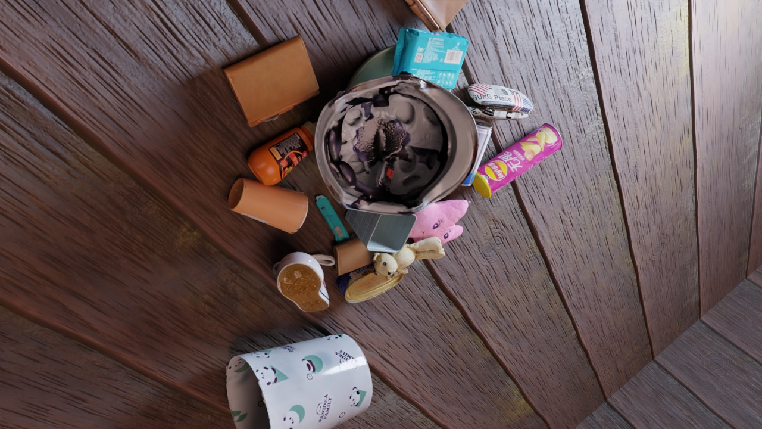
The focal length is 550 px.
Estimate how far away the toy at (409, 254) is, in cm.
115.4
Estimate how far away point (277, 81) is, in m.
0.850
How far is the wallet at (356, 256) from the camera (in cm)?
115.5
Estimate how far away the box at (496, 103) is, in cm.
110.2
